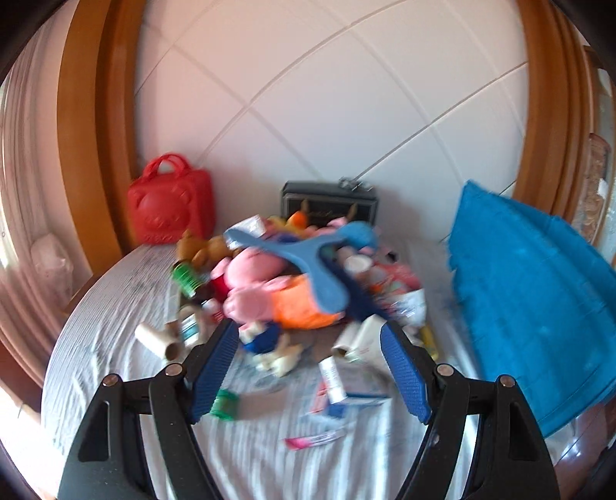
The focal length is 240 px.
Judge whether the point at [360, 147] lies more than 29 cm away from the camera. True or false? true
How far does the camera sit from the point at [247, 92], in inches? 22.5 in
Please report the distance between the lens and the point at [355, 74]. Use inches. 21.1 in
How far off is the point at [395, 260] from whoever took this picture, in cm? 57.8 cm
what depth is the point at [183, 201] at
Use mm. 599 mm
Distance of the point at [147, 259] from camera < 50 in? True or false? true
